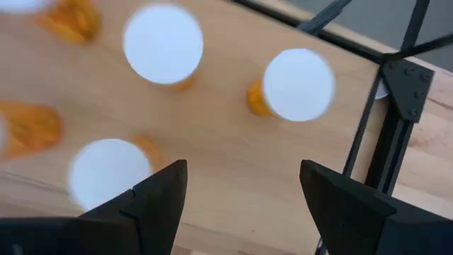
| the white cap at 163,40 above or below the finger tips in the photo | above |
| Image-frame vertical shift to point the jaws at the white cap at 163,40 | up |
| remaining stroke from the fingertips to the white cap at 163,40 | 4.4 centimetres |
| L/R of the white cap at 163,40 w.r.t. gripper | left |
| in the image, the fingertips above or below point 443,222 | above |
